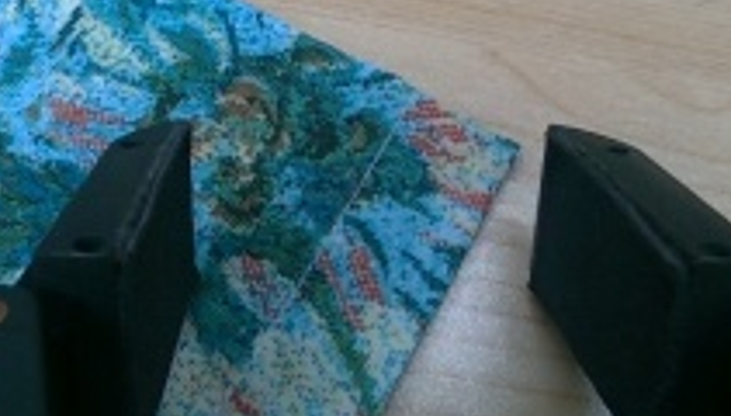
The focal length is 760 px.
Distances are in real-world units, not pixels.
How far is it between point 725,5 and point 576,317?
7.6 centimetres

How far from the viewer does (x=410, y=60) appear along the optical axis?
128 millimetres

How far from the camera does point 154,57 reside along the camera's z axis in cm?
12.3

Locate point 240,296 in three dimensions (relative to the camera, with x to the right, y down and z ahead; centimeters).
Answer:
(-1.8, 1.2, 10.8)

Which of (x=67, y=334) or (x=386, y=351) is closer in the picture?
(x=67, y=334)

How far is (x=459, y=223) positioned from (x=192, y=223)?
0.039 meters

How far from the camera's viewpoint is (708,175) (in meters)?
0.120

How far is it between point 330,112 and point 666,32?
0.060 meters

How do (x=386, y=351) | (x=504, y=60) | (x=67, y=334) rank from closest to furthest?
(x=67, y=334) < (x=386, y=351) < (x=504, y=60)

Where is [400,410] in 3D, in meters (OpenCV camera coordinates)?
(0.004, 0.027, 0.104)

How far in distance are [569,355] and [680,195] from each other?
0.036 m

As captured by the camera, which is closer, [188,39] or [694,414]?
[694,414]

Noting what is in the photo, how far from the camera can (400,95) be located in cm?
12.0

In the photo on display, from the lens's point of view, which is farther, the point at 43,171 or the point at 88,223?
the point at 43,171

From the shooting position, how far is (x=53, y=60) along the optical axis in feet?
0.400

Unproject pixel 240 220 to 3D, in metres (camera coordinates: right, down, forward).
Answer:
(-0.019, 0.002, 0.113)

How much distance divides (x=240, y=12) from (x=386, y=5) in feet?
0.086

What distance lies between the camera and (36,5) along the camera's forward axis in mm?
125

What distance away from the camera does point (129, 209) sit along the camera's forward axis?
0.072 m

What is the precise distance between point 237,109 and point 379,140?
0.024 metres

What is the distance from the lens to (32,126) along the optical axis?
0.117 meters

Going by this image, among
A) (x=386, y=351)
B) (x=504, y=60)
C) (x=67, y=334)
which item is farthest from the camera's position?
(x=504, y=60)

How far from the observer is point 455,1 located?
0.437 ft
